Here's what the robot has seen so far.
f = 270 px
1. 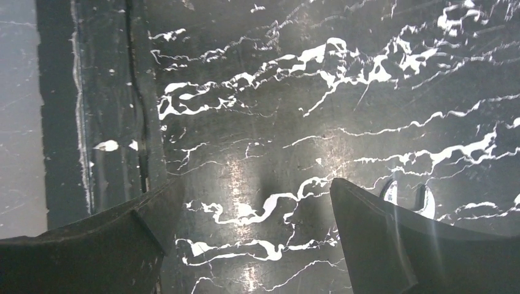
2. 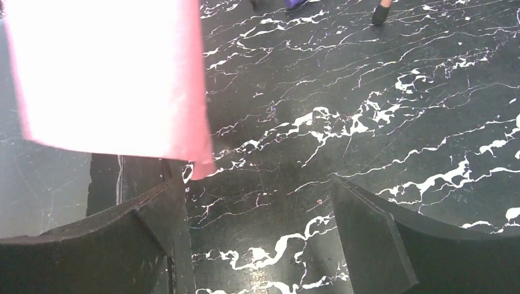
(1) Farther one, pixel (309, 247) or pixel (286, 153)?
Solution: Pixel (286, 153)
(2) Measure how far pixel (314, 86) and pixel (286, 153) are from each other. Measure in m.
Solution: 0.108 m
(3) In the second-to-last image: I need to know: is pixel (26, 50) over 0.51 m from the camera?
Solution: No
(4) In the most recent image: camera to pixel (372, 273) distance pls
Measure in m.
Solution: 0.096 m
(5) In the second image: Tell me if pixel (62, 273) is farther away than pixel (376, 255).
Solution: No
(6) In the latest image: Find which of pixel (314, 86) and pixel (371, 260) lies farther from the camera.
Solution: Pixel (314, 86)
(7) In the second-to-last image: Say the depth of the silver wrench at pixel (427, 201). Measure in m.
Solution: 0.248 m
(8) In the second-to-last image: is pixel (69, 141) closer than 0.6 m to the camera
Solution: Yes
